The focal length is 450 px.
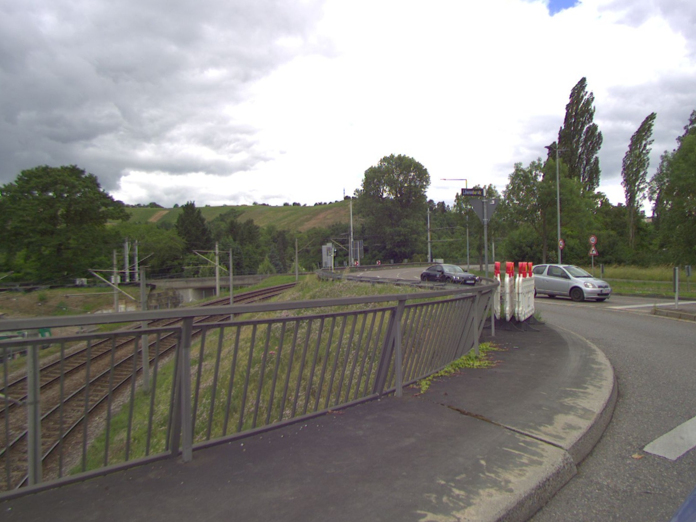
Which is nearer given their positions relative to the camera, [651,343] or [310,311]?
[651,343]

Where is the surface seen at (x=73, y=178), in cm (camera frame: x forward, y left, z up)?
(7185, 4340, 1254)

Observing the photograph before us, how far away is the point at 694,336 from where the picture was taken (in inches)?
360

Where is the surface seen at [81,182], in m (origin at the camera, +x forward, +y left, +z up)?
(73.81, 43.30, 12.24)

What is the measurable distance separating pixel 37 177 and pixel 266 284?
142 feet

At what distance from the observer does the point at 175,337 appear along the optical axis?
33.7 m

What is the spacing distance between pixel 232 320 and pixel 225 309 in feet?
26.1

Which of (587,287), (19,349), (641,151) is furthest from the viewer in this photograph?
(641,151)

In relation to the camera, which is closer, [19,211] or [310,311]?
[310,311]

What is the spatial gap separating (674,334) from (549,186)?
29206 millimetres

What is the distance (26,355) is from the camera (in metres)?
27.7

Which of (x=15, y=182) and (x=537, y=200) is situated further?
(x=15, y=182)

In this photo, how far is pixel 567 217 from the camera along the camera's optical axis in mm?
36523

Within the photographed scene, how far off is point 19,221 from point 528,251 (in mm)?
72893

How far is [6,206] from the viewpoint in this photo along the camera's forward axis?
68.9 metres

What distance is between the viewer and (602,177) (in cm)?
7294

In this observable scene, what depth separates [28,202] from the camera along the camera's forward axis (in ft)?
232

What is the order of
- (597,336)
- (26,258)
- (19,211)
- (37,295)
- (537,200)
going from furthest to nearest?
(26,258) > (19,211) > (37,295) > (537,200) > (597,336)

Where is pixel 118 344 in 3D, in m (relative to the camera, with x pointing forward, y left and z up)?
(31.48, 15.81, -5.52)

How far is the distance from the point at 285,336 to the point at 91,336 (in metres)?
22.0

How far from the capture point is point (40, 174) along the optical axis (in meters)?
74.4

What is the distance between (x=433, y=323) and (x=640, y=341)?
13.2 feet

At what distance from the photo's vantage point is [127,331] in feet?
115
